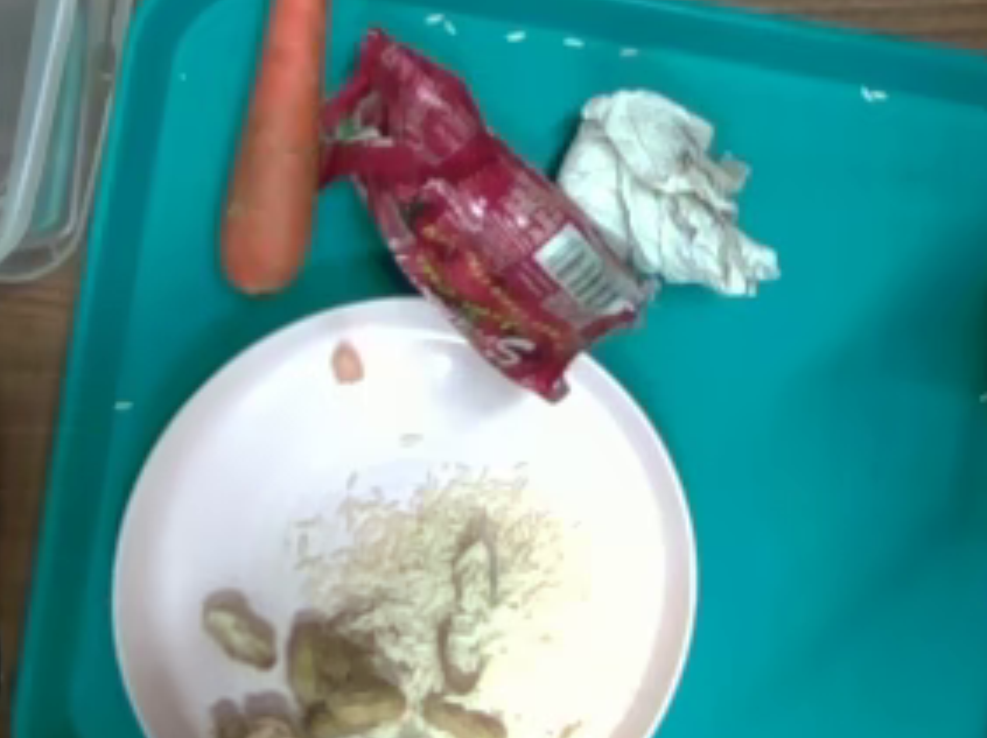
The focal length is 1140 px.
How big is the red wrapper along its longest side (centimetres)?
About 11.5 centimetres, I think.
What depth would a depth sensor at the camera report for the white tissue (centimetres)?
It's 36.4 centimetres away.
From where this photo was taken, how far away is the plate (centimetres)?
It's about 37.5 centimetres away.
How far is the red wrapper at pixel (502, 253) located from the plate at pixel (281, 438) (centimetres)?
About 9.5 centimetres.
